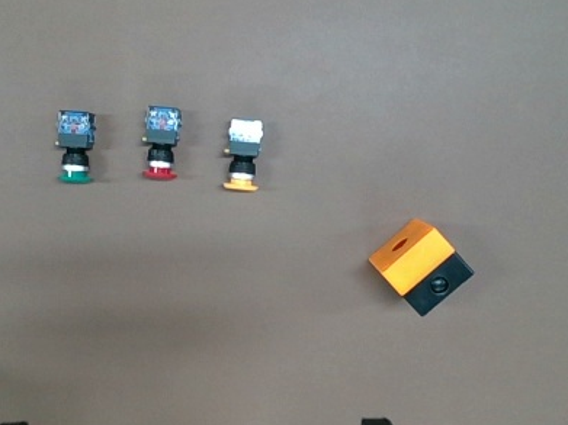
<question>What depth would a depth sensor at the camera report for point <130, 47>? A rough figure will do.</question>
<answer>62 cm.</answer>
<question>So how far away from us is point <132, 110> in this picture? A rough figure will do.</question>
<answer>62 cm.</answer>
<question>What depth would a depth sensor at the camera report for point <61, 376>? A rough figure will do.</question>
<answer>66 cm.</answer>
<question>Let me check the distance from point <29, 322> to point <132, 110>. A rough figure will do.</question>
<answer>29 cm.</answer>
<question>How much distance separates the camera from point <29, 322>? A rough figure will do.</question>
<answer>65 cm.</answer>
<question>How far away from the viewer does point <426, 216> sit? A rough figure will do.</question>
<answer>66 cm.</answer>
<question>What distance separates point <533, 102> from the camera? A rough figure will do.</question>
<answer>65 cm.</answer>
